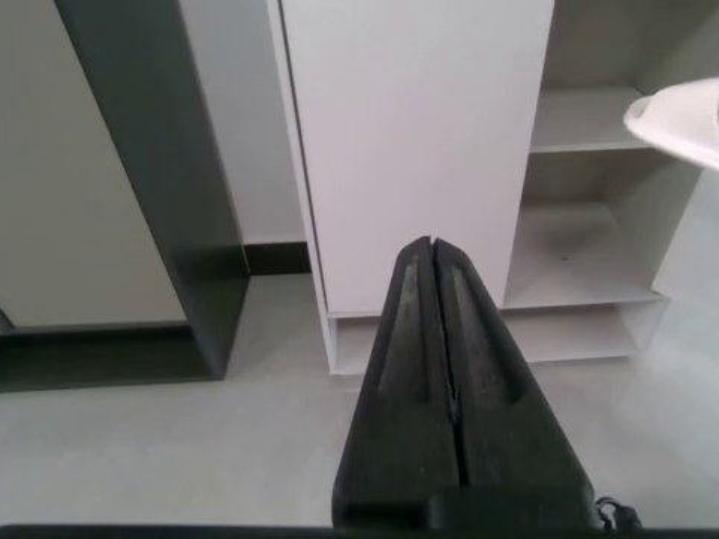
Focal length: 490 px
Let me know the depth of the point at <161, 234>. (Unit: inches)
25.6
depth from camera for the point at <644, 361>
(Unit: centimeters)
79.4
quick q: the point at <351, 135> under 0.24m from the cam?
no
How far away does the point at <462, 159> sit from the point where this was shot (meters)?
0.578
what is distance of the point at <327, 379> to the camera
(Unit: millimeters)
818
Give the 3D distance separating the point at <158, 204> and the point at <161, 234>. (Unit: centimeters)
3.8
